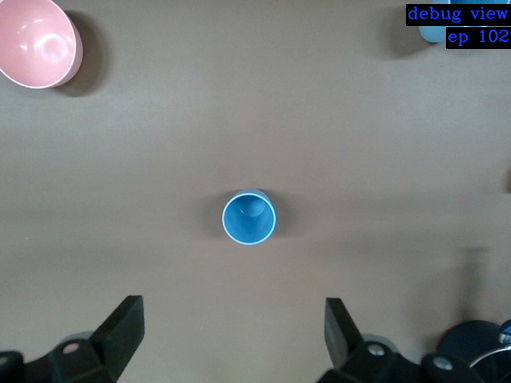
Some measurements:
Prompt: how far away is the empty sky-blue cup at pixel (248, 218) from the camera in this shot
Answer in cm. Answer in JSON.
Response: {"value_cm": 55.1}

